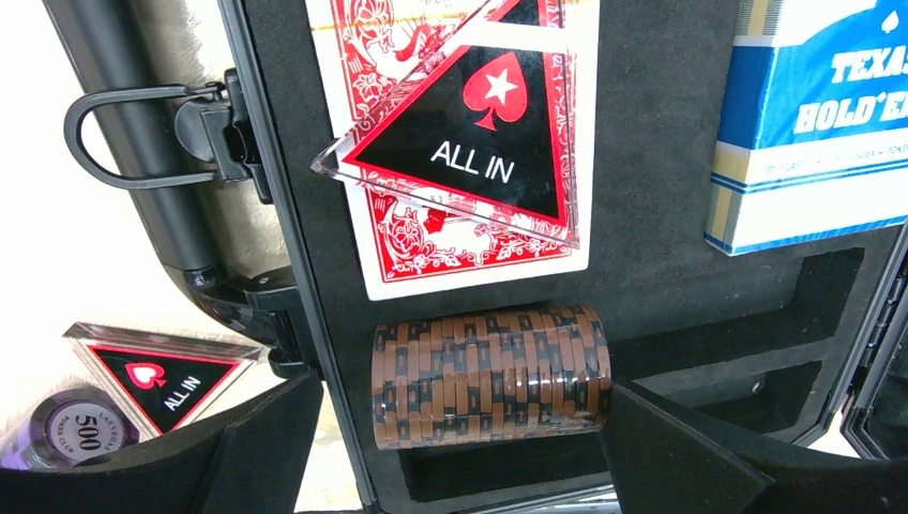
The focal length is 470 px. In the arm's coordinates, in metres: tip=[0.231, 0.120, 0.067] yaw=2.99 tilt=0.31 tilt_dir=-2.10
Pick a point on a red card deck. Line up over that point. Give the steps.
Red card deck: pixel (408, 241)
Where the gripper would land: (454, 377)
Gap right in the picture ~ -0.012 m
Gap up in the picture ~ 0.047 m
Picture right, in the arm's axes = (cos(yaw), sin(yaw)) = (cos(2.99), sin(2.99)) = (-0.989, 0.151)
Picture up, in the arm's axes = (-sin(yaw), cos(yaw)) = (-0.151, -0.989)
Move = gap right * picture right + gap up * picture up = -0.012 * (-0.989, 0.151) + 0.047 * (-0.151, -0.989) = (0.005, -0.048) m
Goal = tip + move = (0.231, 0.120) + (0.005, -0.048) = (0.236, 0.072) m
Distance to move = sqrt(0.005**2 + (-0.048)**2) = 0.048 m
Already lined up (within 0.02 m)? 0.048 >= 0.02, so no
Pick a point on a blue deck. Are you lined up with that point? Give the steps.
Blue deck: pixel (815, 119)
Where the gripper would land: (454, 377)
Gap right in the picture ~ 0.098 m
Gap up in the picture ~ 0.078 m
Picture right, in the arm's axes = (cos(yaw), sin(yaw)) = (cos(2.99), sin(2.99)) = (-0.989, 0.151)
Picture up, in the arm's axes = (-sin(yaw), cos(yaw)) = (-0.151, -0.989)
Move = gap right * picture right + gap up * picture up = 0.098 * (-0.989, 0.151) + 0.078 * (-0.151, -0.989) = (-0.109, -0.062) m
Goal = tip + move = (0.231, 0.120) + (-0.109, -0.062) = (0.122, 0.058) m
Distance to move = sqrt((-0.109)**2 + (-0.062)**2) = 0.125 m
Lined up (within 0.02 m)? 0.125 >= 0.02, so no
